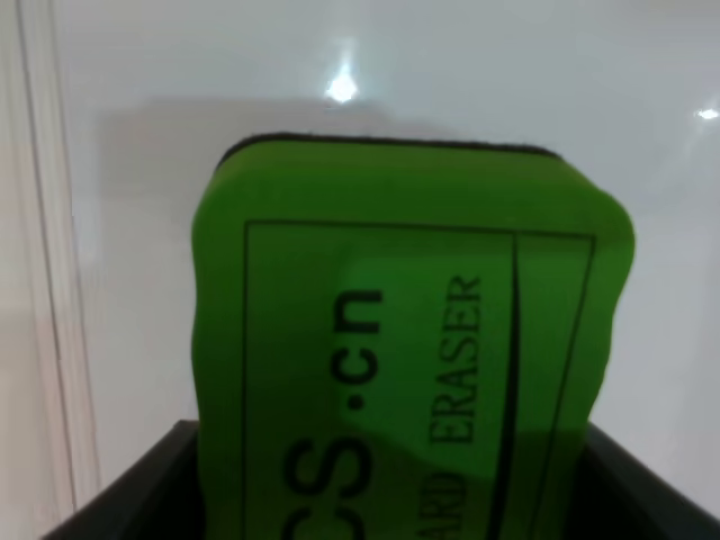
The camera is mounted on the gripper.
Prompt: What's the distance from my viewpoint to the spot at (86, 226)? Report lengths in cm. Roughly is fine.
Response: The depth is 26 centimetres.

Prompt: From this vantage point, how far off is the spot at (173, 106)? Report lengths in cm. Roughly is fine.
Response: The camera is 25 centimetres from the spot at (173, 106).

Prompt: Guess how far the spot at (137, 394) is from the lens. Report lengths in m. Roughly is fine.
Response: It's about 0.28 metres away.

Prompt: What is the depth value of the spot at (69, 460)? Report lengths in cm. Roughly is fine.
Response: I'd estimate 28 centimetres.

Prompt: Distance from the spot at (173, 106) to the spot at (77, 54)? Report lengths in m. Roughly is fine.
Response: Around 0.04 metres.

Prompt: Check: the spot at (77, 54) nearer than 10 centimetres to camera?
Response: Nope.

